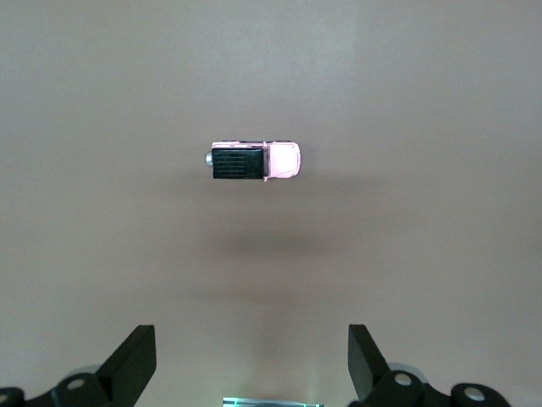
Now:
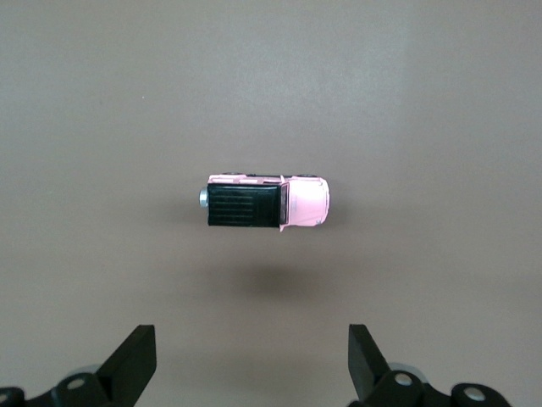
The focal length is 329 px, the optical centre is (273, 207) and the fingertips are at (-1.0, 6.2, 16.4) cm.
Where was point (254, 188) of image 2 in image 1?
[245, 151]
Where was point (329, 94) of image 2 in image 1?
[298, 78]
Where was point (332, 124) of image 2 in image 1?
[301, 101]
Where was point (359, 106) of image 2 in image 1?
[322, 81]
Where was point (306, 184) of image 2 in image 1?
[282, 147]
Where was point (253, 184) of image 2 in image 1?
[244, 148]
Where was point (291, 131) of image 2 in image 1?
[271, 108]
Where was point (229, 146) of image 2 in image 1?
[225, 120]
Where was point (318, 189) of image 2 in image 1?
[291, 150]
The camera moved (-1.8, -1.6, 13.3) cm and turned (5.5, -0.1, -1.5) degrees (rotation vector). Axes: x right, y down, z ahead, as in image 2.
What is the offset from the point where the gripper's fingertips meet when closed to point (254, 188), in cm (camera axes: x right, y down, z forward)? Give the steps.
Match in image 1: (245, 151)
Lens distortion: small
With the camera's turn undone = (245, 151) rotated by (-5.5, 0.1, 1.5) degrees = (247, 182)
Parallax in x = 247 − 254 = -7 px, too small to triangulate
Depth by eye ≈ 31.4 cm
Right of the camera = (x − centre x) × depth ÷ focal length = (254 − 273) × 31.4 ÷ 329 = -1.8 cm
Down from the camera = (y − centre y) × depth ÷ focal length = (188 − 207) × 31.4 ÷ 329 = -1.8 cm
Offset = (right, down, depth) − fingertips = (-1.8, -1.8, 31.4) − (-1.0, 6.2, 16.4) = (-0.8, -8.0, 15.0) cm
Is that point where the fingertips would close? no
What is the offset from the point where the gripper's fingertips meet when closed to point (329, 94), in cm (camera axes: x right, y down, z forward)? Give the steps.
Match in image 1: (298, 78)
Lens distortion: small
With the camera's turn undone = (298, 78) rotated by (-5.5, 0.1, 1.5) degrees = (301, 114)
Parallax in x = 301 − 329 = -28 px
Pixels from centre = 301 − 273 = 28 px
Depth = (focal length × move right − pixels from centre × move ahead) ÷ parallax = (329 × (-1.8) − 28 × 13.3) ÷ (-28) = (-592.2 − 372.4) ÷ (-28) = -964.6 ÷ (-28) = 34.5 cm
Right of the camera = (x − centre x) × depth ÷ focal length = (329 − 273) × 34.5 ÷ 329 = 5.9 cm
Down from the camera = (y − centre y) × depth ÷ focal length = (94 − 207) × 34.5 ÷ 329 = -11.8 cm
Offset = (right, down, depth) − fingertips = (5.9, -11.8, 34.5) − (-1.0, 6.2, 16.4) = (6.9, -18.0, 18.1) cm
Is that point where the fingertips would close? no
